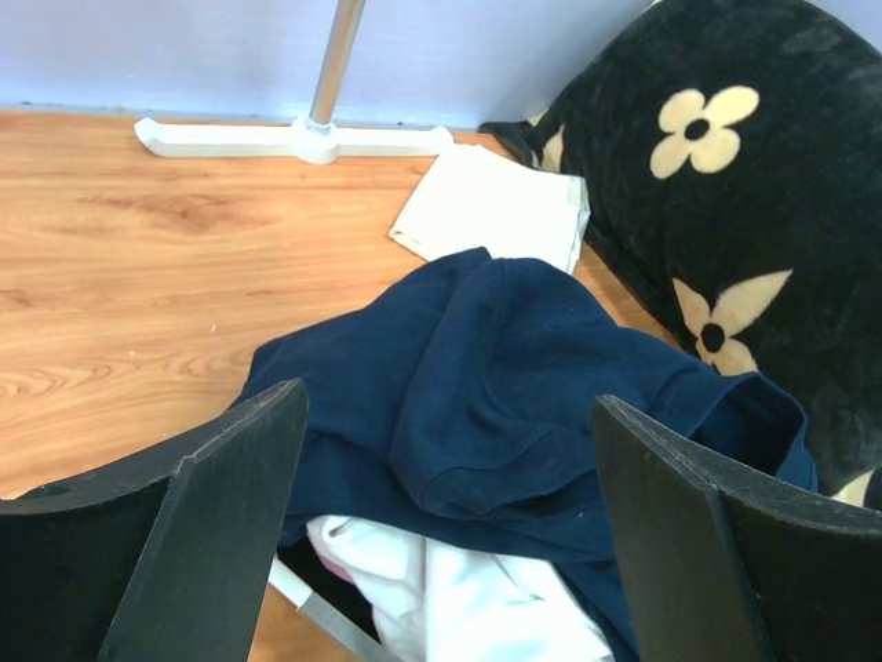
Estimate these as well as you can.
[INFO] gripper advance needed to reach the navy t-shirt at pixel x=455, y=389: 0.060 m.
